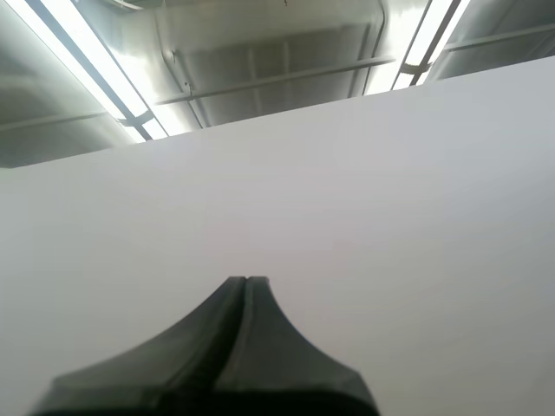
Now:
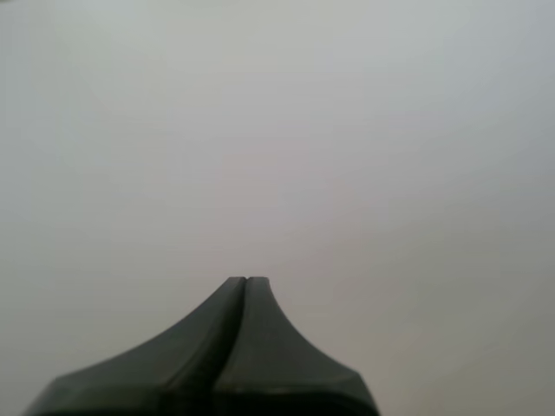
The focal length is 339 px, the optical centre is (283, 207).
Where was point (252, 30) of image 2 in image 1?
[271, 169]
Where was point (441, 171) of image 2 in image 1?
[422, 272]
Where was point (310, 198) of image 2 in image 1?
[314, 295]
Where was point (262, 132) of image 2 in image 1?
[275, 240]
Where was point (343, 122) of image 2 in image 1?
[338, 233]
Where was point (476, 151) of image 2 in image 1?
[448, 256]
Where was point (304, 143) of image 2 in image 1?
[308, 249]
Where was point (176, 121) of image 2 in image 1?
[210, 231]
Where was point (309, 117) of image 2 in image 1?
[311, 229]
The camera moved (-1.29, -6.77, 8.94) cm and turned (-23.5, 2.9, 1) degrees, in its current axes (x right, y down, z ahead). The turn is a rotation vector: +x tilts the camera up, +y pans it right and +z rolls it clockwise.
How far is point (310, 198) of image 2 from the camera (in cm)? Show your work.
Same point in image 1: (314, 295)
Lens distortion: small
Corrected for the turn = (314, 295) rotated by (23.5, -2.9, -1) degrees = (296, 153)
Shift in y = 153 − 198 = -45 px
Pixels from centre = 153 − 207 = -54 px
Depth = (focal length × move down − pixels from centre × move ahead) / shift = (339 × (-6.77) − (-54) × 8.94) / (-45) = (-2295.03 − (-482.76)) / (-45) = -1812.27 / (-45) = 40.3 cm
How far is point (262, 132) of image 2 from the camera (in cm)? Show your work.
Same point in image 1: (275, 240)
Lens distortion: small
Corrected for the turn = (275, 240) rotated by (23.5, -2.9, -1) degrees = (256, 97)
Shift in y = 97 − 132 = -35 px
Pixels from centre = 97 − 207 = -110 px
Depth = (focal length × move down − pixels from centre × move ahead) / shift = (339 × (-6.77) − (-110) × 8.94) / (-35) = (-2295.03 − (-983.4)) / (-35) = -1311.63 / (-35) = 37.5 cm
